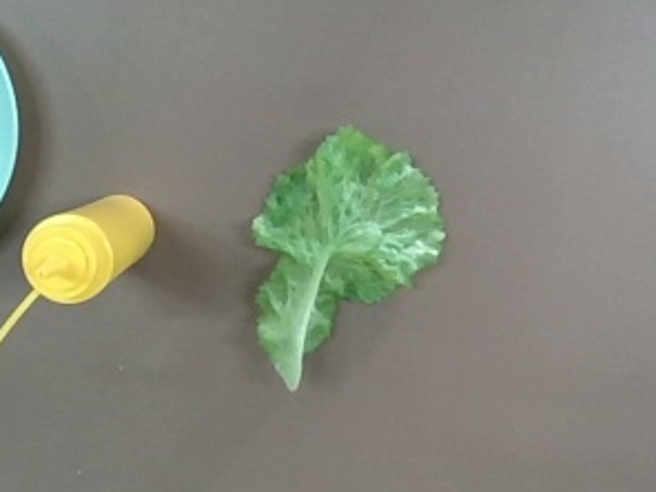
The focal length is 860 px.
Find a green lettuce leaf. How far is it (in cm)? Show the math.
Pixel: (353, 224)
Edge pixels: (260, 308), (413, 167)
Size in pixels = sqrt((413 - 260)^2 + (308 - 167)^2) = 208 px
Physical size ≈ 14.0 cm
Depth = focal length * physical size / size in pixels = 860 * 14.0 / 208 = 57.9 cm
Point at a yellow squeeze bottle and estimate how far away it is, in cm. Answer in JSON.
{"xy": [83, 247], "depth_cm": 44.2}
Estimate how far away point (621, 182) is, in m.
0.585
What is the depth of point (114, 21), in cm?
57.3
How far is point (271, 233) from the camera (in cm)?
57.5
